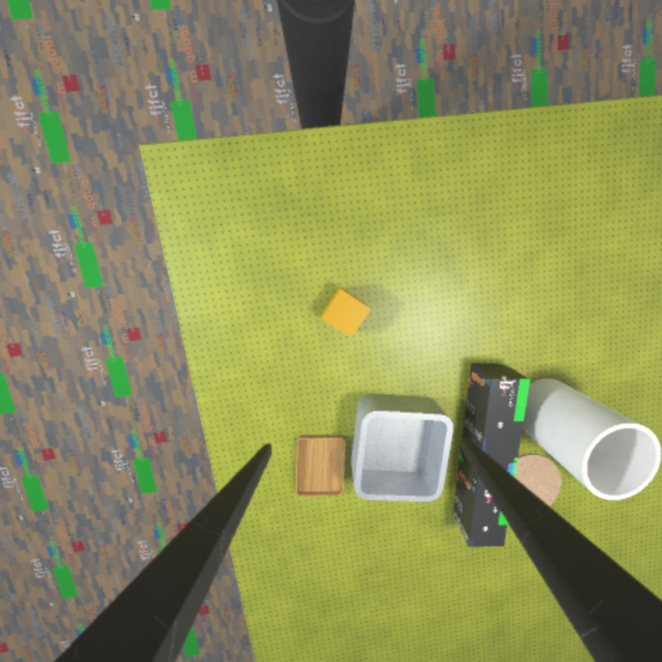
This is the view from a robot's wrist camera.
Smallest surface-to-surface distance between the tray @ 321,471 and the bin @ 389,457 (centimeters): 1.0 cm
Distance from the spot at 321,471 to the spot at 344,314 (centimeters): 23.2 cm
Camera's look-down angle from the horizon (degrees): 78°
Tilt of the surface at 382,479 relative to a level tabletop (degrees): 90°
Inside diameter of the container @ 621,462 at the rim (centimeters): 8.1 cm
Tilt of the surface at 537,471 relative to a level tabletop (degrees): 0°
